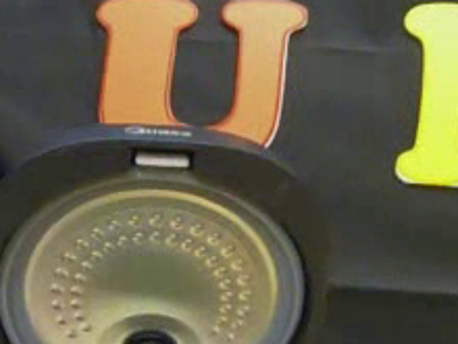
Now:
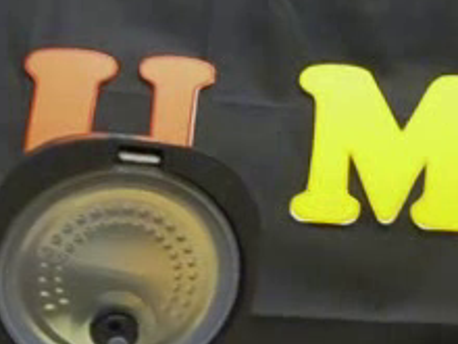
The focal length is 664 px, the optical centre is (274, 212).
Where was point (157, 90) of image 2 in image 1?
[242, 37]
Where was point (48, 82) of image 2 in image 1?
[123, 32]
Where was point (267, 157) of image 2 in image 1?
[370, 109]
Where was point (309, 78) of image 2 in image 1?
[415, 19]
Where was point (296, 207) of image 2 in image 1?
[403, 167]
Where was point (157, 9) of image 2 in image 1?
out of view
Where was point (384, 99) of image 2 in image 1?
out of view
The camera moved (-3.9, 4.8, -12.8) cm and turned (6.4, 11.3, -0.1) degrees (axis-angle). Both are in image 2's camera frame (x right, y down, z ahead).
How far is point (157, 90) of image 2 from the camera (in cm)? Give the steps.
Same point in image 1: (242, 37)
Lens distortion: too large to triangulate
Depth by eye: about 113.4 cm
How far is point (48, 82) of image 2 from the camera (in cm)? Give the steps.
Same point in image 1: (123, 32)
Lens distortion: too large to triangulate
Depth by eye: about 110.0 cm
